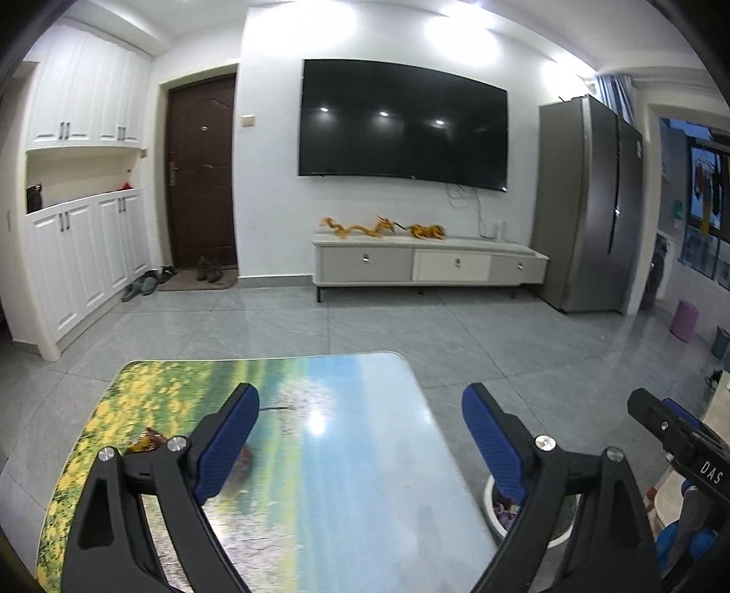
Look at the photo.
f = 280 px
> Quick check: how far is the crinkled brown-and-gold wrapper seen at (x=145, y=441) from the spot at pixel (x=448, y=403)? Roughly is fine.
103 centimeters
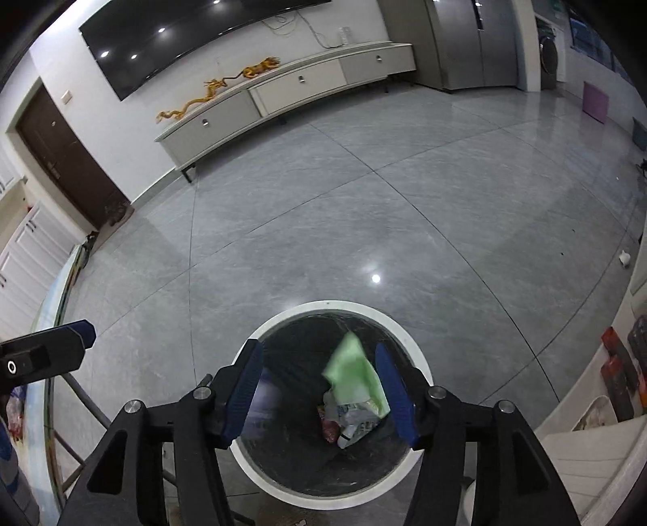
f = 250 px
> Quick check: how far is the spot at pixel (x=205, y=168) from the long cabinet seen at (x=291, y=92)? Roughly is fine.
77 centimeters
